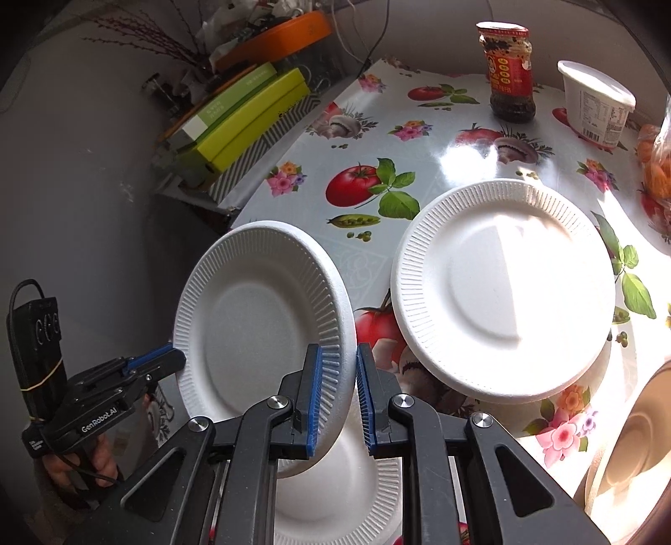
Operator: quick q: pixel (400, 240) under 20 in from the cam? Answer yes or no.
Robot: Yes.
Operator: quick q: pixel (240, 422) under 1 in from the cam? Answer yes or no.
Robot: No.
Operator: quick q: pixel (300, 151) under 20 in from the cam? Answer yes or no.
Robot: Yes.
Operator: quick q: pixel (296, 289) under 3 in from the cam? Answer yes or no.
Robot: No.
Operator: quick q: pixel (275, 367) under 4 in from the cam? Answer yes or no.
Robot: No.
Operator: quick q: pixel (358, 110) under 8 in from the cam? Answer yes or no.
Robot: No.
